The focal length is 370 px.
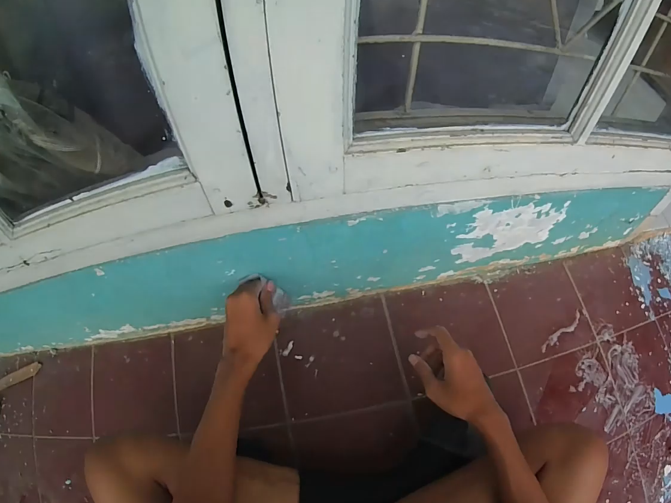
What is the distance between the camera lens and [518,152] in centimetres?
38.2

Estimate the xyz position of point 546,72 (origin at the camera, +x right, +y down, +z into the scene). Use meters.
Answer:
(0.330, -0.304, 0.479)

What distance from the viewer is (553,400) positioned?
1.710 feet

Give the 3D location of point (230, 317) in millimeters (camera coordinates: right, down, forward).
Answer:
(-142, 85, 471)

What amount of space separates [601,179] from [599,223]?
0.16 meters

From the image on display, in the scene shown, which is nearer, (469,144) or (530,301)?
(469,144)

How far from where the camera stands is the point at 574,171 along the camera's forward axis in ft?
1.37

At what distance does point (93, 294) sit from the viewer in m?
0.48

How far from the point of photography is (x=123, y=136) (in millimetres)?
403

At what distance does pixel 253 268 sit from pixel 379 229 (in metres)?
0.19

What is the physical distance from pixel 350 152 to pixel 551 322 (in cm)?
51.0

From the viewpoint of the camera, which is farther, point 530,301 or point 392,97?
point 530,301

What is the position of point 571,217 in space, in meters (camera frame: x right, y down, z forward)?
(0.392, -0.064, 0.526)

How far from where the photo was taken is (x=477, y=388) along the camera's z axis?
1.262 feet

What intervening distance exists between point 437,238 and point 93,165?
0.48 meters

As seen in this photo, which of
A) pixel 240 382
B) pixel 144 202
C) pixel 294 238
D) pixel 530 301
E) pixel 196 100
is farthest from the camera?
pixel 530 301

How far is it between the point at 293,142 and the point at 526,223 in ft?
1.28

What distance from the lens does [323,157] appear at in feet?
1.18

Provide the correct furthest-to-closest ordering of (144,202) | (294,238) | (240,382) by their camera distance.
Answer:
(294,238), (240,382), (144,202)

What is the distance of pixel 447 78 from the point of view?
0.53 meters

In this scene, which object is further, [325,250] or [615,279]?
[615,279]

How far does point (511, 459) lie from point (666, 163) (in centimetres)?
53.9

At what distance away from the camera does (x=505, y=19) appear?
134.6 centimetres
